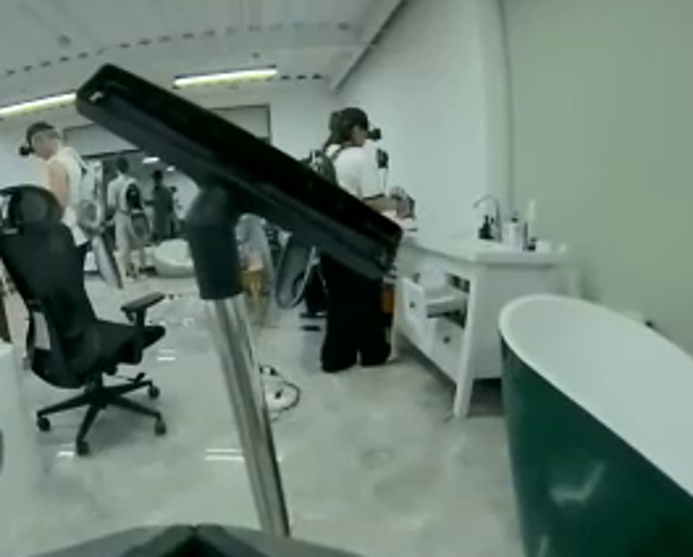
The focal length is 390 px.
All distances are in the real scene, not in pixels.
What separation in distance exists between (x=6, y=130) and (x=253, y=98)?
303.3 cm

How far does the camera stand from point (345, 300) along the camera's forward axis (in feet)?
7.955

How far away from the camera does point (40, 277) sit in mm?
1193

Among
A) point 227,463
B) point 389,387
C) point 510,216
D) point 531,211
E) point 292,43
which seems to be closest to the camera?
point 227,463

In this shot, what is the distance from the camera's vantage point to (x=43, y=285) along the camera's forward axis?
120.3cm

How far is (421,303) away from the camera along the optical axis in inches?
77.54

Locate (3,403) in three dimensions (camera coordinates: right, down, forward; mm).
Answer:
(-1134, 419, 961)

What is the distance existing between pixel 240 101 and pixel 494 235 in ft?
11.847

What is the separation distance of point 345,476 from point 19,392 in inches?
51.07

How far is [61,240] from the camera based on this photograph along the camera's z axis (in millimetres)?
1191

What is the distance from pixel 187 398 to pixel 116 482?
0.742 metres

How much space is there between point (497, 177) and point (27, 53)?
4536mm

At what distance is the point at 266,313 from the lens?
3.523 meters

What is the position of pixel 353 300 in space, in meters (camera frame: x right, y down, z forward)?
(0.042, 0.131, 2.426)

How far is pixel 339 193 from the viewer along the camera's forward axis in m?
0.312

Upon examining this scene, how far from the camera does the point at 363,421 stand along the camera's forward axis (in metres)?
1.867

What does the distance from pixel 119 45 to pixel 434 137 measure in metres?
3.498

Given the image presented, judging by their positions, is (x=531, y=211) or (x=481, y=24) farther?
(x=481, y=24)

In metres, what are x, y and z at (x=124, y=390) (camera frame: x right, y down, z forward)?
(-1.065, 0.551, 1.684)

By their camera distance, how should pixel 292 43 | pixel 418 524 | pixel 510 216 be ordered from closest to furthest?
1. pixel 418 524
2. pixel 510 216
3. pixel 292 43

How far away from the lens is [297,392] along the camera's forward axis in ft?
6.868

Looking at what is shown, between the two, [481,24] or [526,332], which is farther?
[481,24]

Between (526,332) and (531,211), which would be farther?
(531,211)
